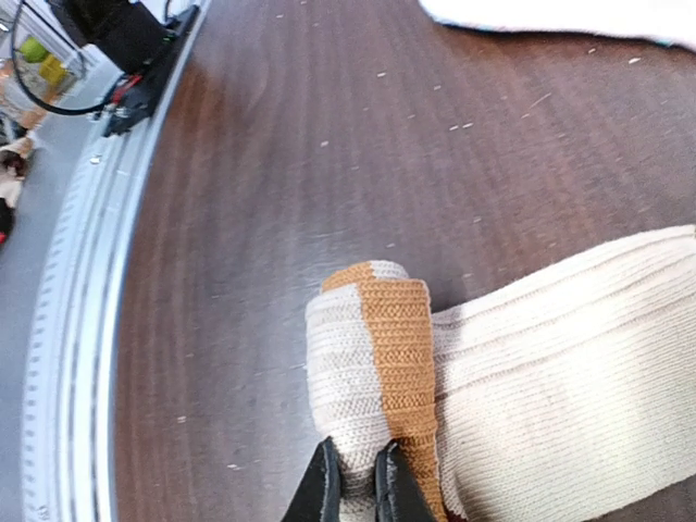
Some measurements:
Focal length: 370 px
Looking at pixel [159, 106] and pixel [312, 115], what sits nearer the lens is pixel [312, 115].
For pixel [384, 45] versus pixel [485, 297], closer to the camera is pixel [485, 297].
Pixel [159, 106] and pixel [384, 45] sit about 192 mm from each other.
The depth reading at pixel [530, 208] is 116 mm.
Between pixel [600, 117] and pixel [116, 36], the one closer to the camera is pixel [600, 117].
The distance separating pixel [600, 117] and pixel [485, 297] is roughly 90 mm.
